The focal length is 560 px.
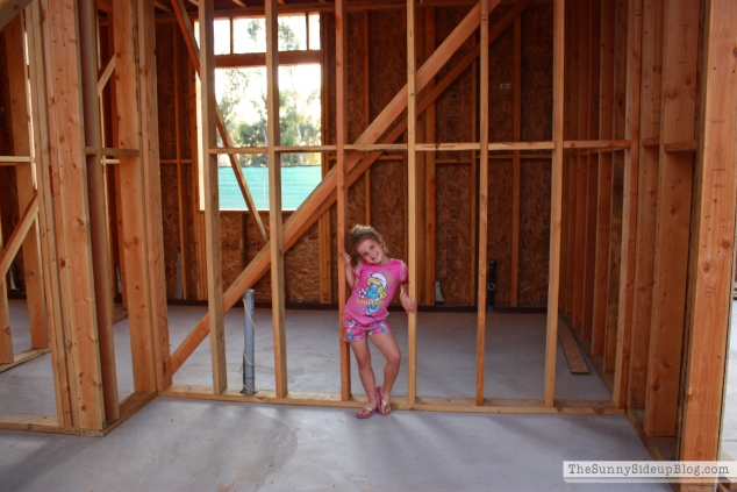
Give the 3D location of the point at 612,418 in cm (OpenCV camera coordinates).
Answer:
(178, 126, 410)

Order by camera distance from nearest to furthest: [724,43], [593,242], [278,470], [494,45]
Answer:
[724,43], [278,470], [593,242], [494,45]

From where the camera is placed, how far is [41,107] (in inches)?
145

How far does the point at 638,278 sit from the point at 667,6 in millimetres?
1776

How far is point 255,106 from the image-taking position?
33.9 ft

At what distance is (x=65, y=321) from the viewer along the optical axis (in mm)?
3812

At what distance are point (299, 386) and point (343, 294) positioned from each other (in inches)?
44.8

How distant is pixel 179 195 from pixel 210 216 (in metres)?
3.76

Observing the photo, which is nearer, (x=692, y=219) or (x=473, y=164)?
(x=692, y=219)

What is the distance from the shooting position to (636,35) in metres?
3.89

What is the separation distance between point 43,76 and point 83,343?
1.79 meters

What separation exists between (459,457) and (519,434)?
0.56 m

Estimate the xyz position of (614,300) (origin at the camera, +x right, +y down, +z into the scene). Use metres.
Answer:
(2.15, 0.48, 4.91)

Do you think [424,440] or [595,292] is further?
[595,292]

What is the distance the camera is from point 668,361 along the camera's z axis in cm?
357

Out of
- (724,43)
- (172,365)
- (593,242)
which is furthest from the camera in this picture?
(593,242)

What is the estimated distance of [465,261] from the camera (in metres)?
7.48

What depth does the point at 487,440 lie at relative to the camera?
149 inches

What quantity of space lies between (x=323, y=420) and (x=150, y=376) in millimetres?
1506

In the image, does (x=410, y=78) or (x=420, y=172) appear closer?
(x=410, y=78)

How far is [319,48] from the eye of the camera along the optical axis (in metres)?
7.36

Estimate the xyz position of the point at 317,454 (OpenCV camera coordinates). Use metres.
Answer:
(-0.33, 1.34, 3.63)

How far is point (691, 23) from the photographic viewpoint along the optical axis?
3385 millimetres
